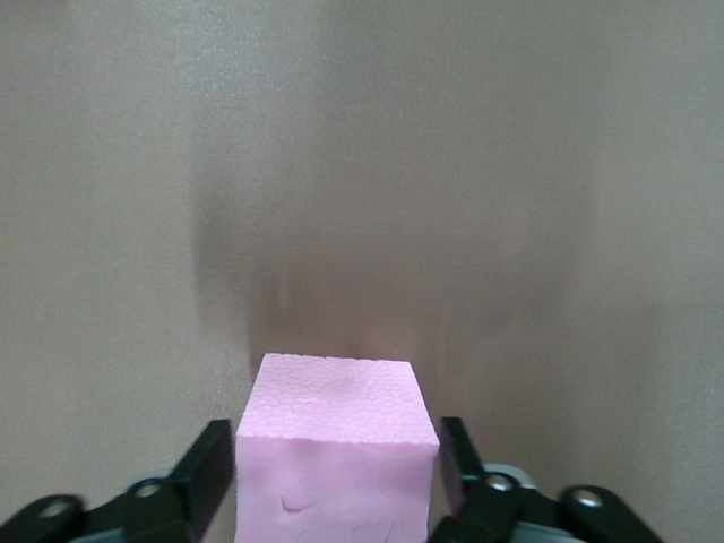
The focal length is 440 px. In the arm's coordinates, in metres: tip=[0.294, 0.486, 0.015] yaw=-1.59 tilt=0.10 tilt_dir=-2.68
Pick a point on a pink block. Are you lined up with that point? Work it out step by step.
Pink block: at (337, 444)
Where the gripper would land: (335, 432)
Error right in the picture ≈ 0.002 m
Error up in the picture ≈ 0.023 m, after correcting for the viewing angle (in raw pixels, the point is below the landing spot)
Picture right, in the arm's axes = (cos(yaw), sin(yaw)) = (cos(-1.59), sin(-1.59)) = (-0.019, -1.000)
Picture up, in the arm's axes = (-sin(yaw), cos(yaw)) = (1.000, -0.019)
Move = error right · picture right + error up · picture up = 0.002 · (-0.019, -1.000) + 0.023 · (1.000, -0.019) = (0.023, -0.002) m
Goal = tip + move = (0.294, 0.486) + (0.023, -0.002) = (0.317, 0.484) m
Length of the move = √(0.023² + (-0.002)²) = 0.023 m
Lined up (within 0.02 m)? 0.023 ≥ 0.02, so no
